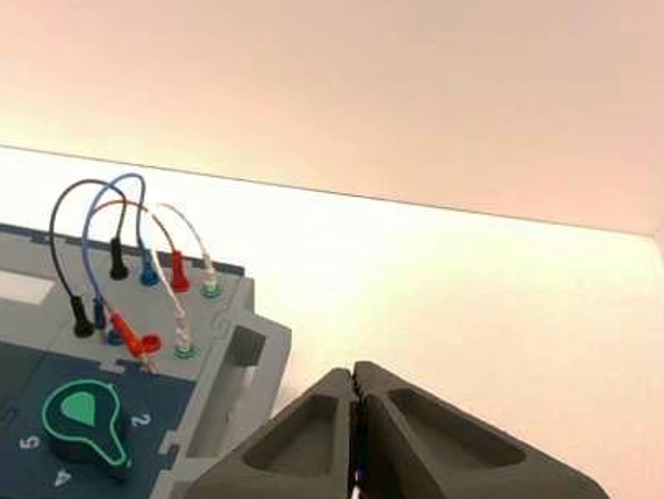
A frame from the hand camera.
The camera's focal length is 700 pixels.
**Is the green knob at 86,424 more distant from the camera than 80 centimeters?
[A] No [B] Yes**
A

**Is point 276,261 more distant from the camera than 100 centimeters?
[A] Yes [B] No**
B

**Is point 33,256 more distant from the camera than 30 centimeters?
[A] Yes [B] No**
A

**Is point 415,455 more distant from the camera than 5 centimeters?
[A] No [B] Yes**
B

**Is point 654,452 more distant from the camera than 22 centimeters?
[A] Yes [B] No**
A

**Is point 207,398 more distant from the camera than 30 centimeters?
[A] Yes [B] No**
A

